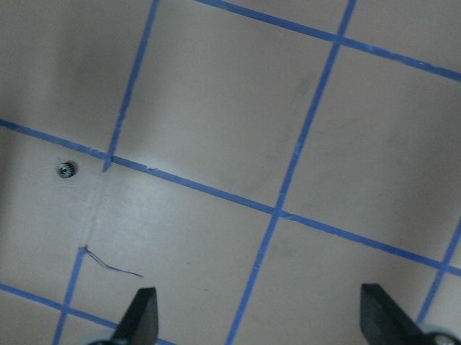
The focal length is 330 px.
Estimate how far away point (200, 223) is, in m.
0.468
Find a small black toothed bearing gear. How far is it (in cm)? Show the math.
Location: (66, 170)
Opposite edges: (56, 169), (75, 169)
Size in pixels = 75 - 56 = 19 px
True size: about 2.8 cm
Depth = focal length * true size / size in pixels = 330 * 2.8 / 19 = 48.6 cm
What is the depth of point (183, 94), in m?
0.450
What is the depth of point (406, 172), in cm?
44.1
